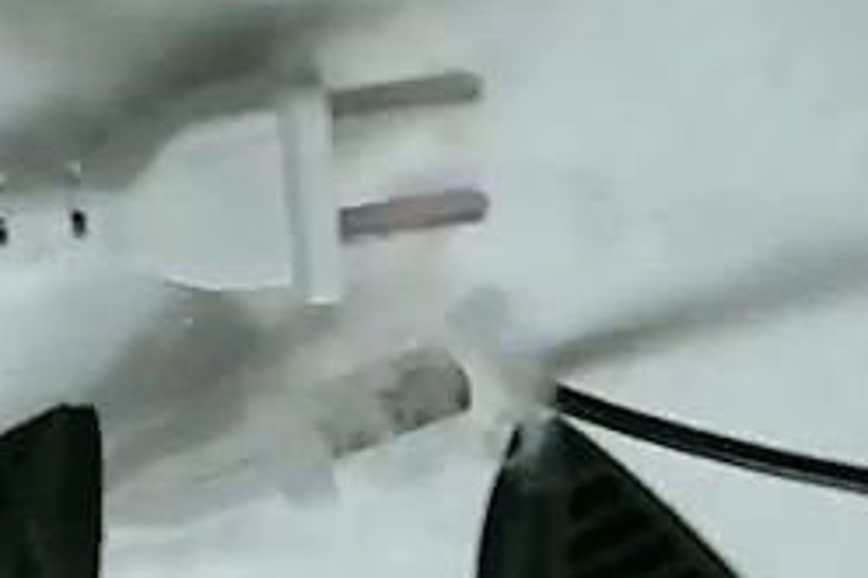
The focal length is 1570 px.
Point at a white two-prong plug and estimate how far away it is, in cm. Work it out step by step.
Location: (215, 201)
Endpoints: (199, 97), (208, 289)
Apparent size = √((208 - 199)² + (289 - 97)²) = 192 px
Physical size ≈ 1.9 cm
Distance from the camera = focal length × physical size / apparent size = 1570 × 1.9 / 192 = 15.5 cm
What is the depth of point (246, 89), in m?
0.152
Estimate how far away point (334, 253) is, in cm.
15.8
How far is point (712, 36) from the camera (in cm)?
17.1
